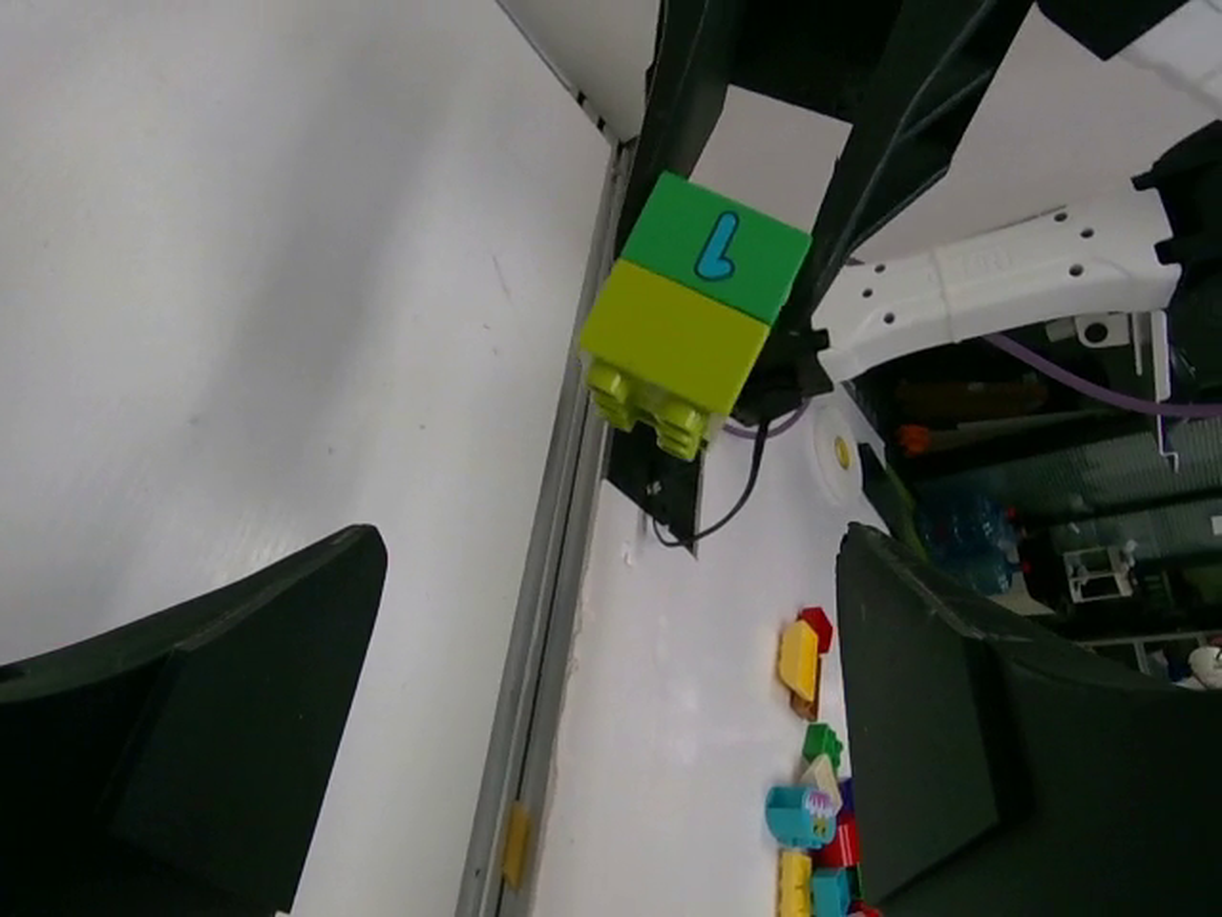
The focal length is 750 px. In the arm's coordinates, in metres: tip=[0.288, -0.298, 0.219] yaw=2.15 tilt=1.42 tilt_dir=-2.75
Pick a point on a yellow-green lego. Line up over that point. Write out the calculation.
Yellow-green lego: pixel (673, 352)
Spot straight below the gripper: (146, 667)
Offset right in the picture ≈ -0.009 m, ignoring height (the point only appears right of the landing spot because of the viewpoint)
Offset up in the picture ≈ 0.030 m
Picture right, in the arm's axes = (cos(yaw), sin(yaw)) = (cos(2.15), sin(2.15)) = (-0.547, 0.837)
Picture up, in the arm's axes = (-sin(yaw), cos(yaw)) = (-0.837, -0.547)
Move = offset right × picture right + offset up × picture up = -0.009 × (-0.547, 0.837) + 0.030 × (-0.837, -0.547) = (-0.020, -0.024) m
Target = tip + move = (0.288, -0.298) + (-0.020, -0.024) = (0.268, -0.322) m
Distance to move = √((-0.020)² + (-0.024)²) = 0.031 m
Lined up already (within 0.02 m)? 0.031 ≥ 0.02, so no
